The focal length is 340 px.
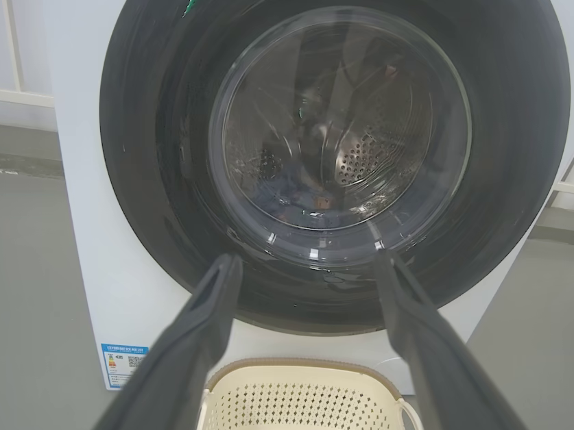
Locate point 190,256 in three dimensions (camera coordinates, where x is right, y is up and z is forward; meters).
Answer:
(-0.104, -0.045, 0.380)

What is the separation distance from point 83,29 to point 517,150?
419mm

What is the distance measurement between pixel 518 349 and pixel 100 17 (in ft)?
3.098

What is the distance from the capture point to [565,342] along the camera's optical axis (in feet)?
2.497

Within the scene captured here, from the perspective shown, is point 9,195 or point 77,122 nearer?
point 77,122

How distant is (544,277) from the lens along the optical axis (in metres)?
0.995

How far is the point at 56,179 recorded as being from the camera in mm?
1015

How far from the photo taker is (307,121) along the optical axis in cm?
36.3

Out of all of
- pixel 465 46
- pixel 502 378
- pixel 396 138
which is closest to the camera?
pixel 465 46

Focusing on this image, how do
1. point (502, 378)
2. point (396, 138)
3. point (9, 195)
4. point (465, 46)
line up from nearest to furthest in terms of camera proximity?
point (465, 46) < point (396, 138) < point (502, 378) < point (9, 195)

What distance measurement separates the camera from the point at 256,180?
0.393 metres

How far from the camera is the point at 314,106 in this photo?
35.4 centimetres

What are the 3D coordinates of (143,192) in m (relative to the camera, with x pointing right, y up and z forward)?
(-0.139, 0.023, 0.339)

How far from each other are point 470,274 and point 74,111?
0.457 meters

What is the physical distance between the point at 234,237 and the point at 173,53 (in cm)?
20.1

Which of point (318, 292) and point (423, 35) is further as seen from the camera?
point (318, 292)

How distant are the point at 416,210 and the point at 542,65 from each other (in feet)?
0.659

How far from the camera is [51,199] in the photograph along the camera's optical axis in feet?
3.075

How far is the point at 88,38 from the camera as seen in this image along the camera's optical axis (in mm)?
292

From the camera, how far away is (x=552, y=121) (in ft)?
0.970

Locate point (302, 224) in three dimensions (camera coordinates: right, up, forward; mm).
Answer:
(20, -12, 423)

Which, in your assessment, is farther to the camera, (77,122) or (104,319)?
(104,319)

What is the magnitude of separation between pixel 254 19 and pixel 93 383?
57.4 centimetres
